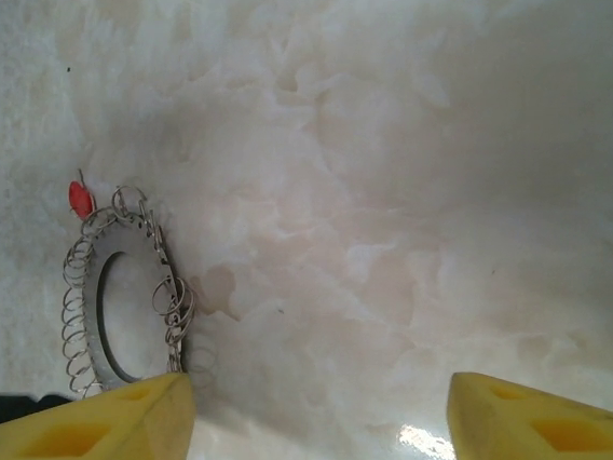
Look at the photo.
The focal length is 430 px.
Report the depth value at the spot at pixel x=262, y=265.
(A) 196 mm
(B) 92 mm
(C) 418 mm
Answer: (A) 196 mm
Which lies at the greater depth: the spot at pixel x=29, y=318 or the spot at pixel x=284, y=202?
(A) the spot at pixel x=284, y=202
(B) the spot at pixel x=29, y=318
Answer: (B) the spot at pixel x=29, y=318
How far from the camera would you say the spot at pixel x=259, y=365 is?
(A) 198 mm
(B) 141 mm
(C) 277 mm
Answer: (A) 198 mm
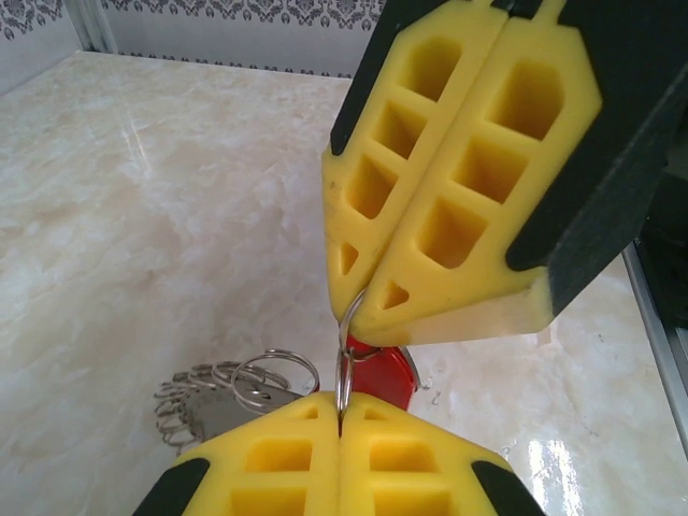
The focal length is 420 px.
Report the depth value at the spot at pixel x=586, y=464.
(A) 229 mm
(B) 639 mm
(C) 383 mm
(D) 1067 mm
Answer: (A) 229 mm
Which lies at the greater depth: the spot at pixel x=128, y=361 or the spot at pixel x=26, y=102?
(A) the spot at pixel x=128, y=361
(B) the spot at pixel x=26, y=102
Answer: (B) the spot at pixel x=26, y=102
How far from the camera would you say the spot at pixel x=74, y=129 is?
(A) 474 mm
(B) 1081 mm
(C) 716 mm
Answer: (A) 474 mm
